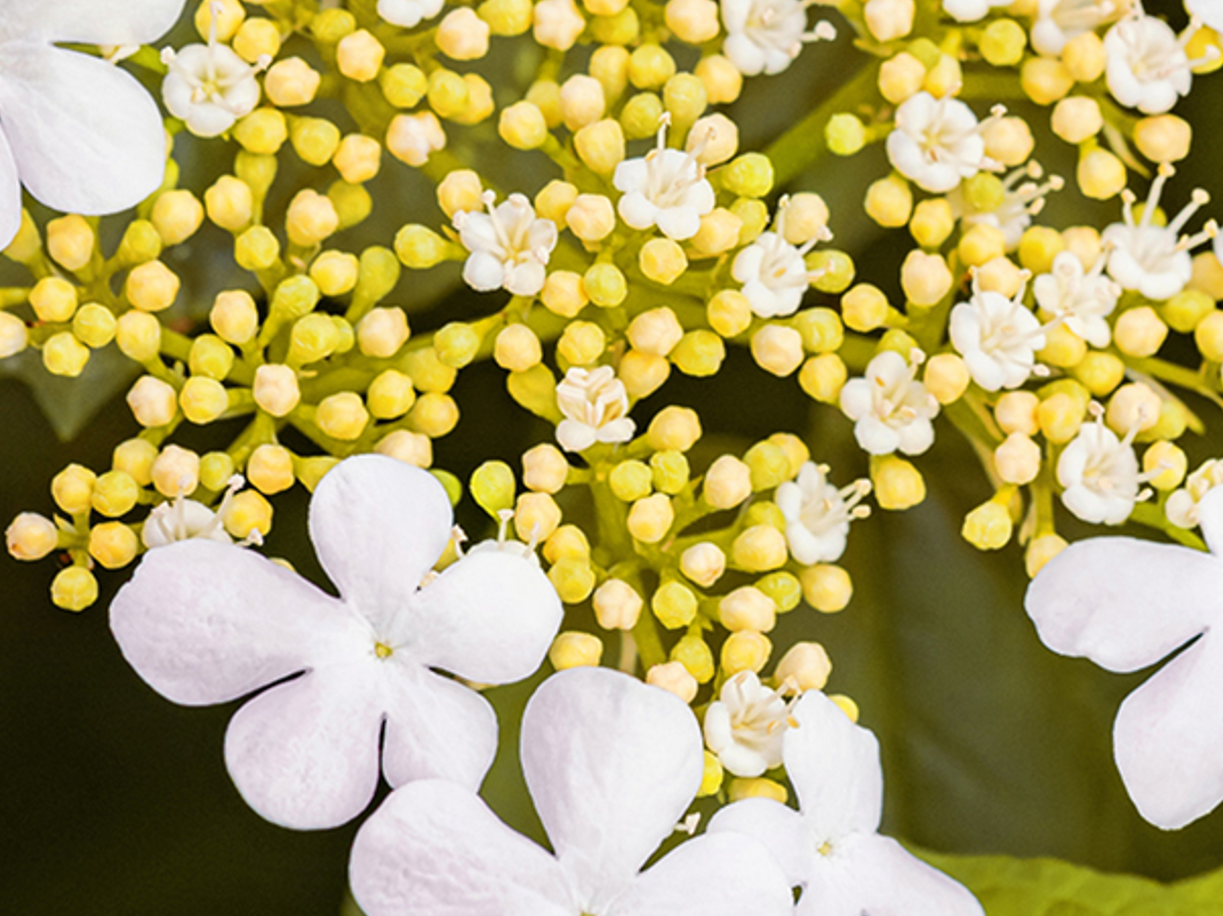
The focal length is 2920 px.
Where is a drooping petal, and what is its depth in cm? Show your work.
Pixel: (226, 621)
Edge pixels: (112, 613), (367, 634)
Span in the image = √((367 − 112)² + (634 − 613)²) = 256 px
Actual span ≈ 1.0 cm
Distance = focal length × actual span ÷ span in the image = 2920 × 1.0 ÷ 256 = 11.4 cm
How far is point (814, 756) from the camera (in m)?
0.119
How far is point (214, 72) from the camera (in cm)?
12.5
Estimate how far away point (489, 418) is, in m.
0.144
